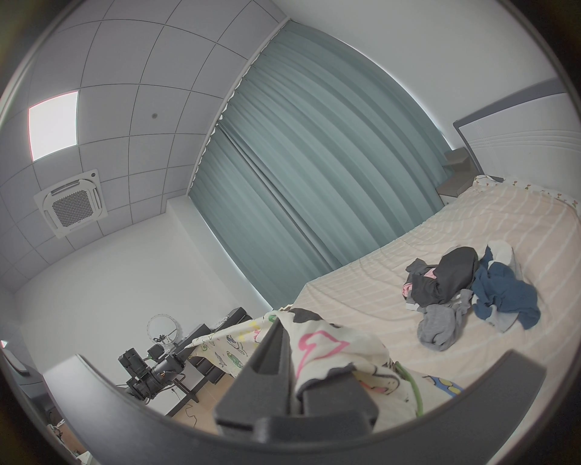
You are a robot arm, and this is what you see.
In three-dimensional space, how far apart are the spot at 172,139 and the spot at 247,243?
1.89 m
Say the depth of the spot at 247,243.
2.44 m
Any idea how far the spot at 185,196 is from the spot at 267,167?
2.14 m
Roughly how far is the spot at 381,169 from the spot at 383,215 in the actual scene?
0.42 m
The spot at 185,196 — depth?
2.79 m
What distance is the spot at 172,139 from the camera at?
1.60 m
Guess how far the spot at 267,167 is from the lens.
1.76 m
